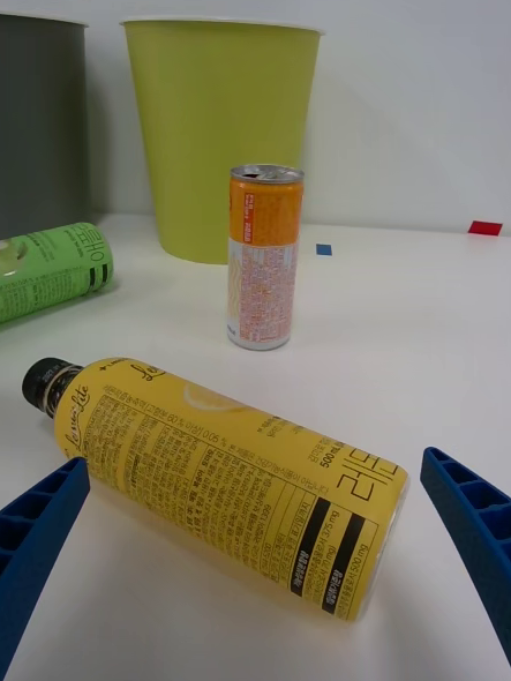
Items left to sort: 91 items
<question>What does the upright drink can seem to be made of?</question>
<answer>Metal</answer>
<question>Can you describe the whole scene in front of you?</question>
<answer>A bottle with a yellow label and a black cap lies on a white surface between my gripper fingers, with an upright drink can behind it. Another container with a green label lies at the left, and two large bins stand at the back near a pale wall. Small blue and red patches are also visible on the right.</answer>
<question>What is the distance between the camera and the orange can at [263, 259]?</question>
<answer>32 cm</answer>
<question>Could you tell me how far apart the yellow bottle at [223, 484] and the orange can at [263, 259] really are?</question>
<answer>18 cm</answer>
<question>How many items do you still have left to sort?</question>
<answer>91 items</answer>
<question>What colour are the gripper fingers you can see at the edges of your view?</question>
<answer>Dark blue</answer>
